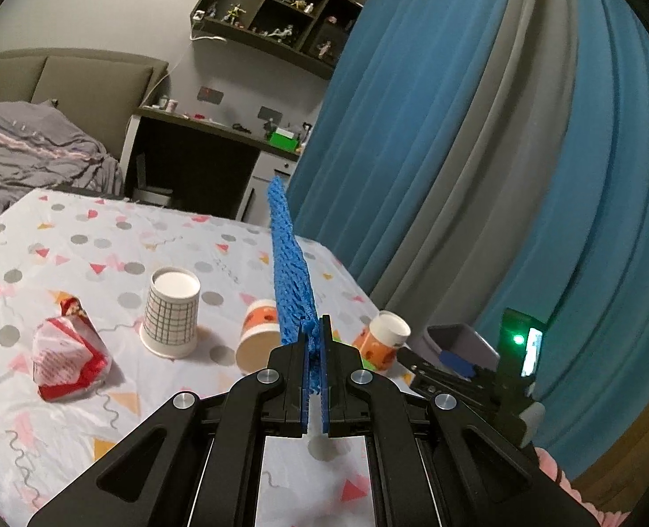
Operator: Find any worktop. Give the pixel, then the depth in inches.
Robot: (111, 229), 14.1 inches
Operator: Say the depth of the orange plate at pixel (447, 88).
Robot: I'd need a view that shows the orange plate, and this one doesn't.
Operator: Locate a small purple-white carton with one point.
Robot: There isn't a small purple-white carton in this view.
